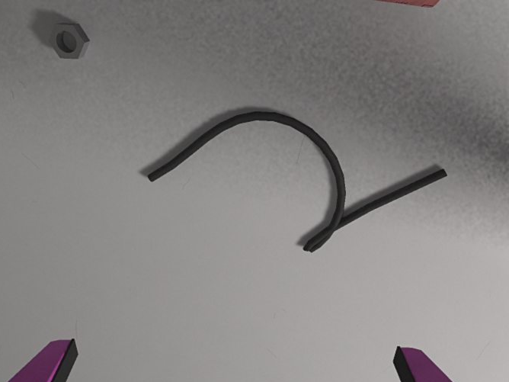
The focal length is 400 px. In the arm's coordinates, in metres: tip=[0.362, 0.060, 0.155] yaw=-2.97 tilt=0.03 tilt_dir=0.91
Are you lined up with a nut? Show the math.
Nut: at (59, 43)
Going straight down, the gripper lands at: (242, 184)
Gap right in the image ≈ -0.096 m
Gap up in the image ≈ 0.080 m
Image right, in the arm's axes = (cos(yaw), sin(yaw)) = (cos(-2.97), sin(-2.97)) = (-0.985, -0.171)
Image up, in the arm's axes = (-sin(yaw), cos(yaw)) = (0.171, -0.985)
Move = gap right × image right + gap up × image up = -0.096 × (-0.985, -0.171) + 0.080 × (0.171, -0.985) = (0.108, -0.062) m
Target = tip + move = (0.362, 0.060) + (0.108, -0.062) = (0.470, -0.002) m
Distance to move = √(0.108² + (-0.062)²) = 0.125 m
Lined up (within 0.02 m)? 0.125 ≥ 0.02, so no
